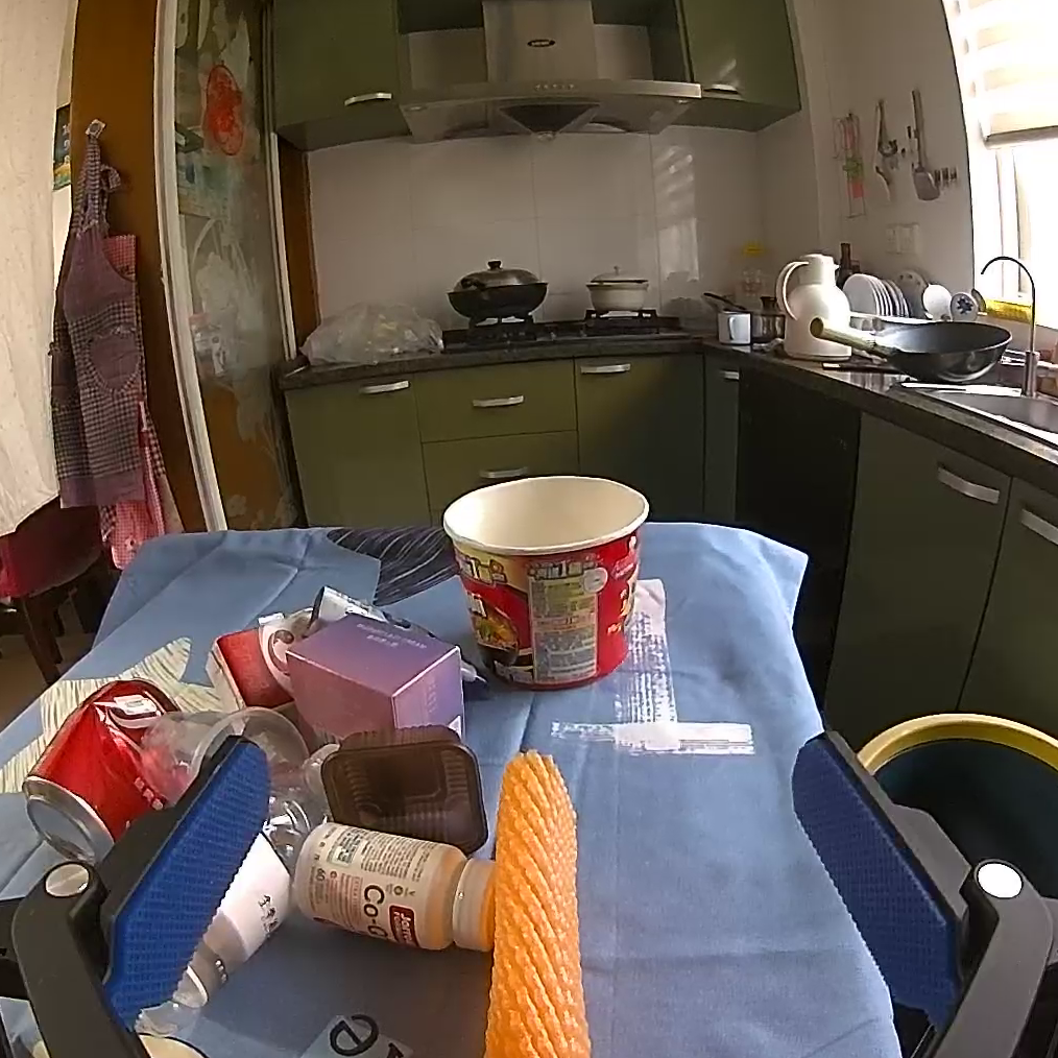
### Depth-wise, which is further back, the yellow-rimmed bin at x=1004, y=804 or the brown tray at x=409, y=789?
Measured from the camera, the farther of the yellow-rimmed bin at x=1004, y=804 and the brown tray at x=409, y=789 is the yellow-rimmed bin.

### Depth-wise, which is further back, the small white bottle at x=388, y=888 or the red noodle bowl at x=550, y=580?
Measured from the camera, the farther of the small white bottle at x=388, y=888 and the red noodle bowl at x=550, y=580 is the red noodle bowl.

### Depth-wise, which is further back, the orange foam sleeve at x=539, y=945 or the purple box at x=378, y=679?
Measured from the camera, the farther of the orange foam sleeve at x=539, y=945 and the purple box at x=378, y=679 is the purple box.

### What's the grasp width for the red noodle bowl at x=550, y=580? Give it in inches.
The breadth of the red noodle bowl at x=550, y=580 is about 4.2 in.

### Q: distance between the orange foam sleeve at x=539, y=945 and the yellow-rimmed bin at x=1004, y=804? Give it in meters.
In the real scene, the orange foam sleeve at x=539, y=945 and the yellow-rimmed bin at x=1004, y=804 are separated by 0.415 m, point to point.

